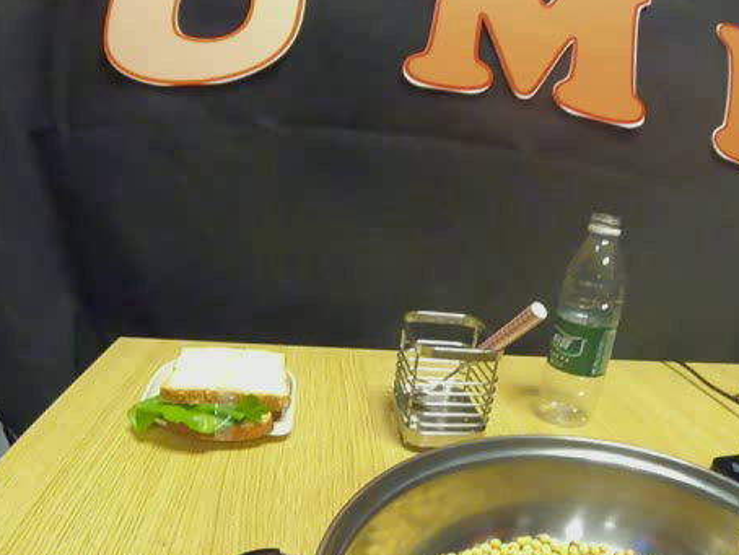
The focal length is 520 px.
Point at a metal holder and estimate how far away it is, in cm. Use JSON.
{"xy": [446, 371], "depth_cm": 45.3}
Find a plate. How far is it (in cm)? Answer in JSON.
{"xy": [280, 423], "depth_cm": 43.2}
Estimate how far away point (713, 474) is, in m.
0.265
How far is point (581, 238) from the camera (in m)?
0.699
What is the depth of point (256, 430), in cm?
40.2
